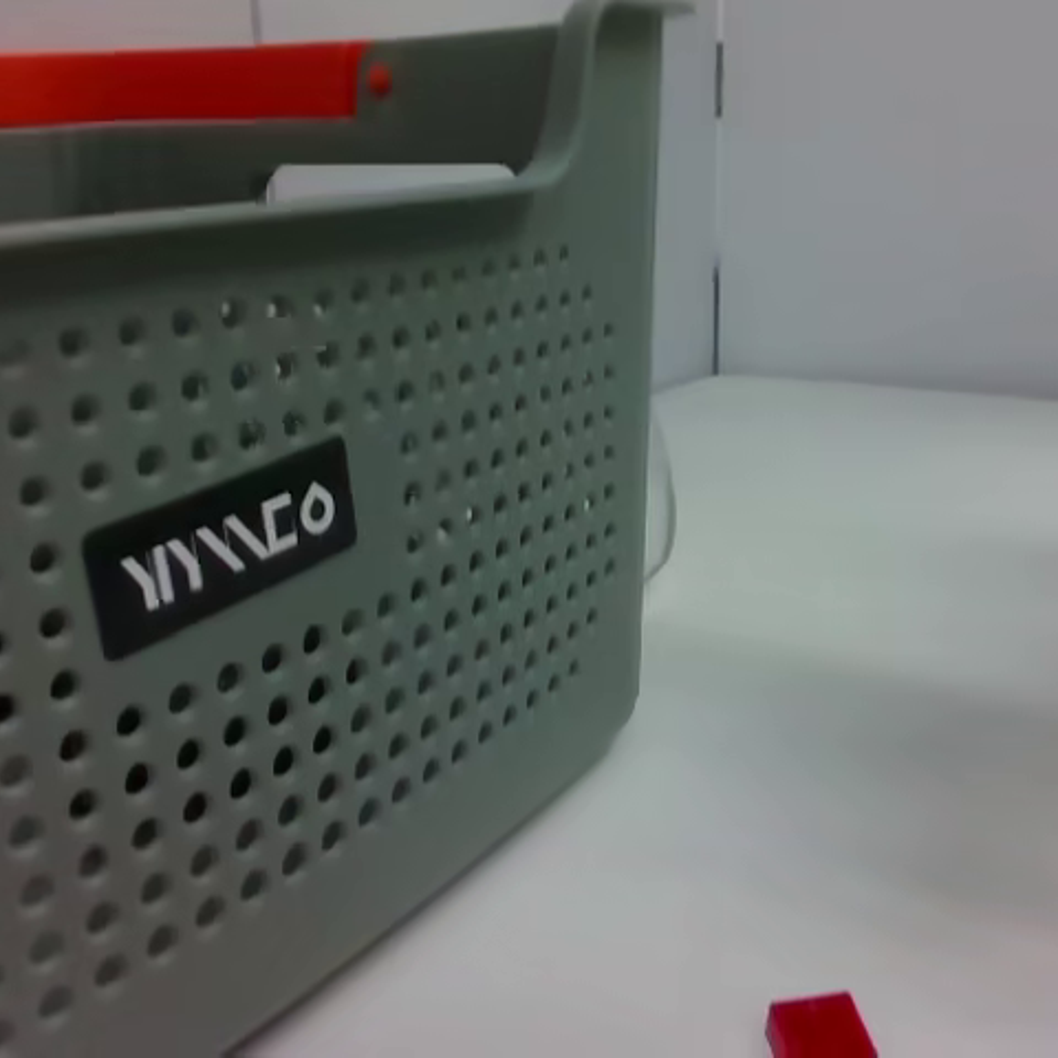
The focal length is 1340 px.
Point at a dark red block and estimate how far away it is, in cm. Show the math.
Position in the image: (814, 1019)
Opposite edges: (768, 1024), (862, 1024)
Size in pixels = 862 - 768 = 94 px
True size ≈ 1.7 cm
Distance from the camera = focal length · true size / size in pixels = 1340 · 1.7 / 94 = 24.2 cm
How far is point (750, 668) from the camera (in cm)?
42.5
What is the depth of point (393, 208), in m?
0.24
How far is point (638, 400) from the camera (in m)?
0.34
